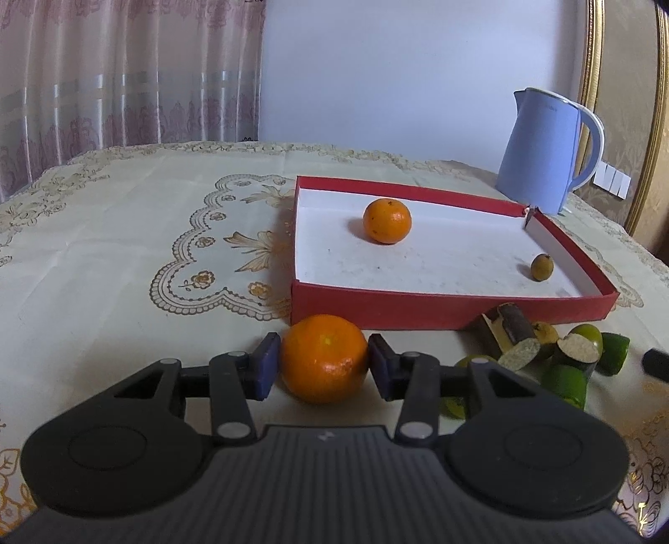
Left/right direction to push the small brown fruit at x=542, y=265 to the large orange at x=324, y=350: left.
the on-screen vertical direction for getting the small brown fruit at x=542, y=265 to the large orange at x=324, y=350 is down
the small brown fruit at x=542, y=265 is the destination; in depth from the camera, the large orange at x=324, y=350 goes farther
